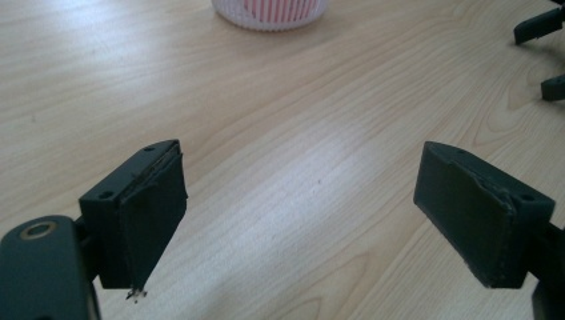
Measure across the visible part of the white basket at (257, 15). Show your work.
Real size ≈ 9.9 cm
Edge pixels: (221, 15), (320, 15)
Size in pixels = 320 − 221 = 99 px
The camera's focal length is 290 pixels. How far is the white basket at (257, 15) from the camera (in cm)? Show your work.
Distance from the camera = focal length × real size / size in pixels = 290 × 9.9 / 99 = 29.0 cm
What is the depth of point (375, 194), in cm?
19.7
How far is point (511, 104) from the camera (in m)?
0.271
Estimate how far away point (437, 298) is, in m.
0.163
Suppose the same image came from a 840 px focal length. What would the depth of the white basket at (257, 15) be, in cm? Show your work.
Distance from the camera = focal length × real size / size in pixels = 840 × 9.9 / 99 = 84.0 cm
